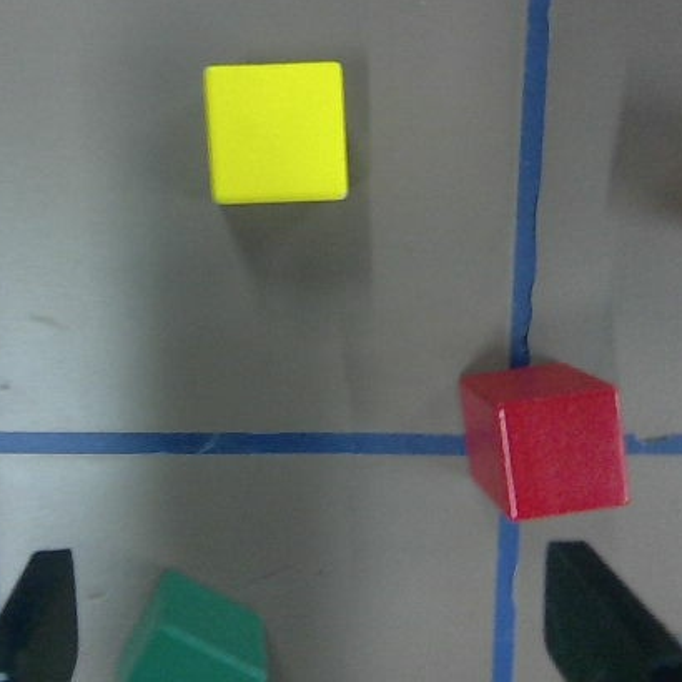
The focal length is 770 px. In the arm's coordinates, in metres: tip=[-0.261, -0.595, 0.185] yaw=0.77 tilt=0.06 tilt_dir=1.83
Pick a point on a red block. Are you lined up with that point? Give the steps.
Red block: pixel (544, 433)
Spot straight below the gripper: (263, 391)
Offset right in the image ≈ 0.106 m
Offset up in the image ≈ -0.010 m
Image right, in the arm's axes = (cos(yaw), sin(yaw)) = (cos(0.77), sin(0.77)) = (0.718, 0.696)
Image up, in the arm's axes = (-sin(yaw), cos(yaw)) = (-0.696, 0.718)
Move = offset right · image right + offset up · image up = 0.106 · (0.718, 0.696) + (-0.010) · (-0.696, 0.718) = (0.083, 0.067) m
Target = tip + move = (-0.261, -0.595) + (0.083, 0.067) = (-0.178, -0.528) m
Distance to move = √(0.083² + 0.067²) = 0.107 m
Lined up (within 0.02 m)? 0.107 ≥ 0.02, so no
